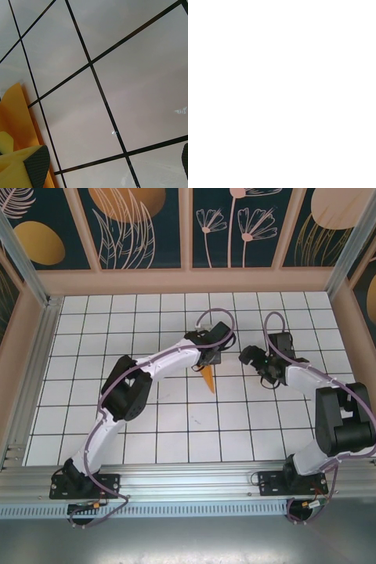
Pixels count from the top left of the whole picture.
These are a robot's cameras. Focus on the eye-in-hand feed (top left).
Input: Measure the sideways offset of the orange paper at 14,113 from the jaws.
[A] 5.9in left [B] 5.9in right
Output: [A] 5.9in left
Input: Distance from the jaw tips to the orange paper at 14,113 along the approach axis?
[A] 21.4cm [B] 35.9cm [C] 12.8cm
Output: [C] 12.8cm
